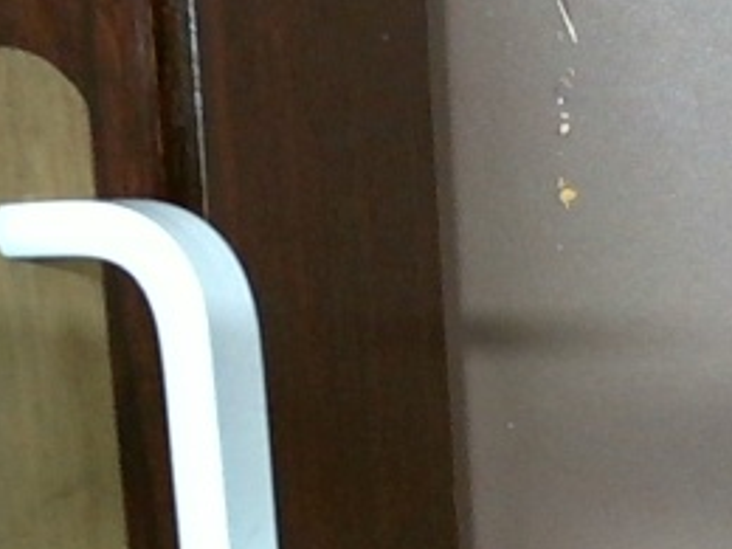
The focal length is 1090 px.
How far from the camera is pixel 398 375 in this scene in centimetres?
26.4

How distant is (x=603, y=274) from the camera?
276mm

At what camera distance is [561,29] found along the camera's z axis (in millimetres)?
276

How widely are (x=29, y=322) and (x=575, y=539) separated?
177 millimetres

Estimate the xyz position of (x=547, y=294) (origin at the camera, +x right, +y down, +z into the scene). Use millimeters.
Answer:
(48, 5, 283)

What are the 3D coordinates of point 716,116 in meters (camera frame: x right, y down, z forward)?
(0.086, -0.039, 0.260)

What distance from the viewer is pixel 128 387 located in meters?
0.17

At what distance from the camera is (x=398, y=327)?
0.867 ft

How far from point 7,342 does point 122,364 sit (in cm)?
2.4

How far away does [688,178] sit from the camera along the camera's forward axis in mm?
264

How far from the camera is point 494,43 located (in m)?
0.28

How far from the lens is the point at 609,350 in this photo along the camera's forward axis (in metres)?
0.28

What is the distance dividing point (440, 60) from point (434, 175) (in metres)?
0.03

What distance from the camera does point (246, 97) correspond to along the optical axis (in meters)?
0.20

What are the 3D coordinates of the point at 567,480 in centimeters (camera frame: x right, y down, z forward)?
(5.4, 5.5, 28.5)

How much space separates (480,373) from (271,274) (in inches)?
3.87

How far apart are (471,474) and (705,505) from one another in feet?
0.21
